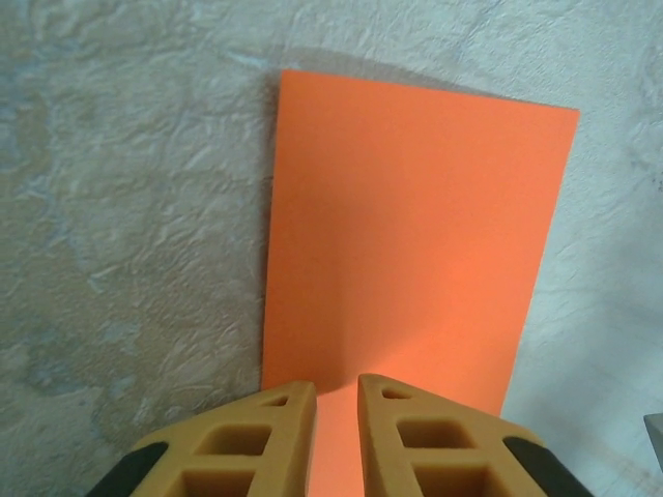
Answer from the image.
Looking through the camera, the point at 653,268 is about 19.2 centimetres away.
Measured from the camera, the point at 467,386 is 13.0 centimetres away.
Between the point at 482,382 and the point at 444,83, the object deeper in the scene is the point at 482,382.
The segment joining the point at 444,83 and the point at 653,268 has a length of 17.5 centimetres.
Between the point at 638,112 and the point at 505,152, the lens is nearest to the point at 505,152.
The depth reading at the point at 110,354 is 6.5 centimetres.
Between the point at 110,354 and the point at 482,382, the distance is 11.5 centimetres.
